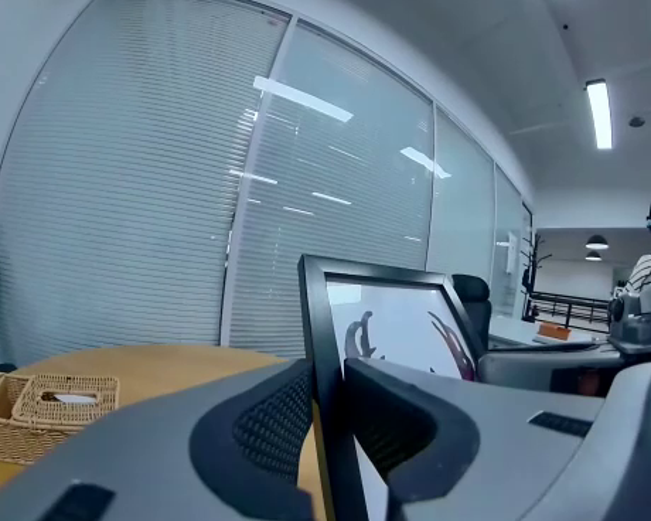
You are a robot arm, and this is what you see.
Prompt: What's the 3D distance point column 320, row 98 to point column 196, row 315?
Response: 1.030 meters.

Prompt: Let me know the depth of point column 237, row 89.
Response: 0.658 meters.

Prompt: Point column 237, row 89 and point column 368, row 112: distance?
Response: 0.641 meters.

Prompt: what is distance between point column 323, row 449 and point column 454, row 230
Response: 1.574 meters.

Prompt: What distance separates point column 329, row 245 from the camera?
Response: 0.894 meters.

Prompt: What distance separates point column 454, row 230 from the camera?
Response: 1.343 meters.

